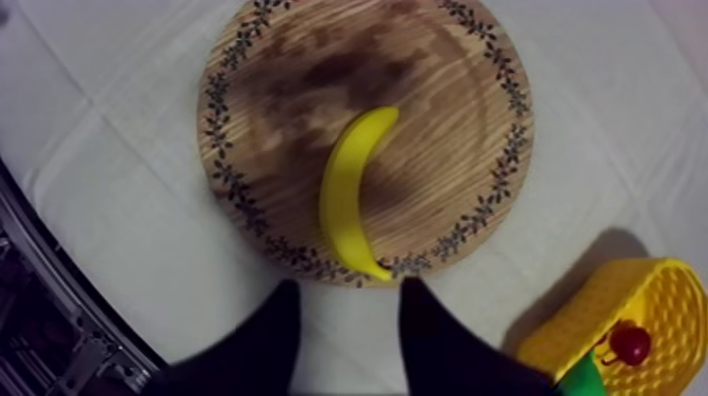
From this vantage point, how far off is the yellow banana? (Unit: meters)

0.318 meters

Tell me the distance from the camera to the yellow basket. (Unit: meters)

0.362 meters

